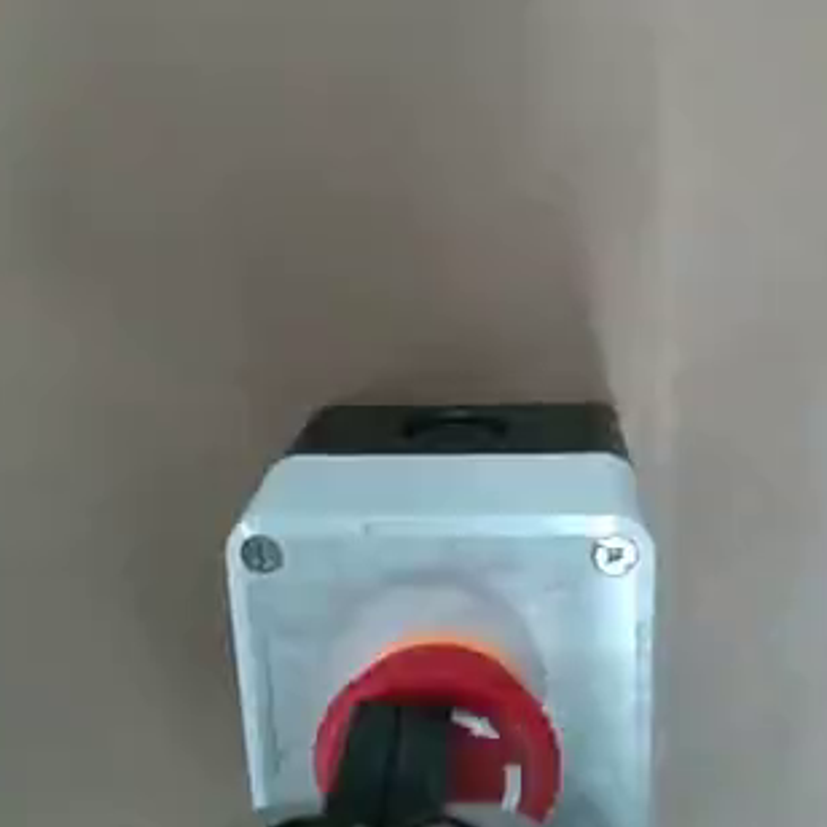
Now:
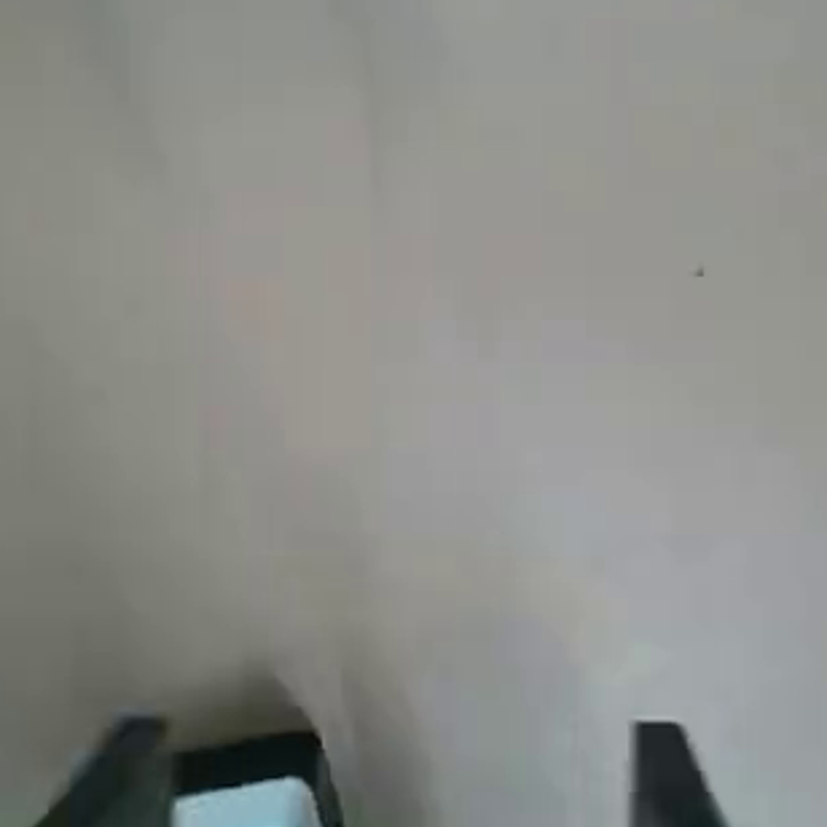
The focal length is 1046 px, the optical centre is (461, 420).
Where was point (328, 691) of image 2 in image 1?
[660, 344]
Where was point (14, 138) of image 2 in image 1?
out of view
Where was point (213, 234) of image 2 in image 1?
out of view
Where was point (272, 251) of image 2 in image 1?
out of view
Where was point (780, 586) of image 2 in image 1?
out of view
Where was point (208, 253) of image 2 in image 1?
out of view
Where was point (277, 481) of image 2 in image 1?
out of view
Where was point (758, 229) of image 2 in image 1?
out of view
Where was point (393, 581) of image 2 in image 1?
out of view
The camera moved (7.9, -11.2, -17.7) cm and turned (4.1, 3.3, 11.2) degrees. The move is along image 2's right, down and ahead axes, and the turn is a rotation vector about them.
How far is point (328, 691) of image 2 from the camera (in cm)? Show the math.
Same point in image 1: (660, 344)
Lens distortion: small
Without the rotation = (660, 344) rotated by (-4.1, -3.3, -11.2) degrees = (587, 388)
Parallax in y = 388 - 691 = -303 px
Pixels from centre = 388 - 420 = -32 px
Depth = (focal length * move down - pixels from centre * move ahead) / parallax = (1046 * (-11.2) - (-32) * (-17.7)) / (-303) = (-11715.2 - 566.4) / (-303) = -12281.6 / (-303) = 40.5 cm
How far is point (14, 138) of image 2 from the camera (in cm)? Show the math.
Same point in image 1: out of view, so can't triangulate
Depth by eye ≈ 35.2 cm
